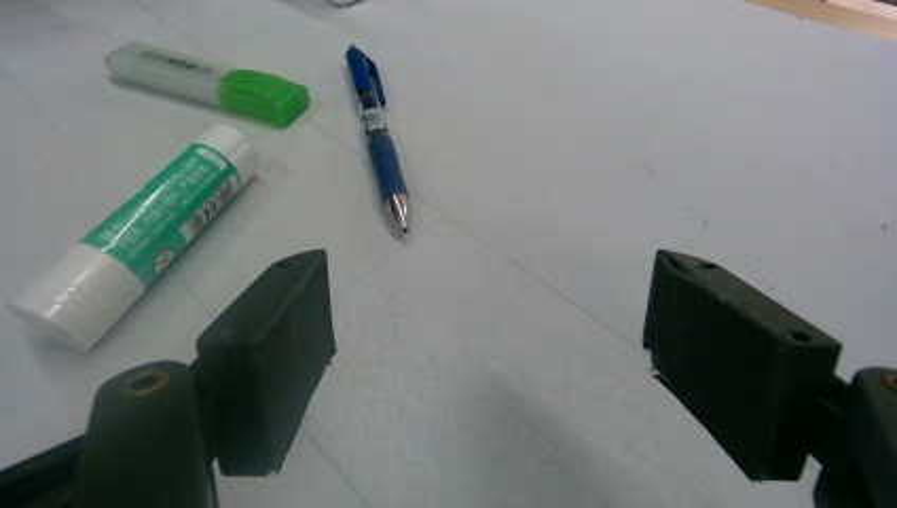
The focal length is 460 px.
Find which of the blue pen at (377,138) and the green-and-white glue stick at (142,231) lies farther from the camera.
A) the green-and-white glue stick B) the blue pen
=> B
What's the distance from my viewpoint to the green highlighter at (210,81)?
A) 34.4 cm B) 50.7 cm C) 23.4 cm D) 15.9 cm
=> C
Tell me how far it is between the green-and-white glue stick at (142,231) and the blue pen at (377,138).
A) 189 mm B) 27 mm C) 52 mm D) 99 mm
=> D
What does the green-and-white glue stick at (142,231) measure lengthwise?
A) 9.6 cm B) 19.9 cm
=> A
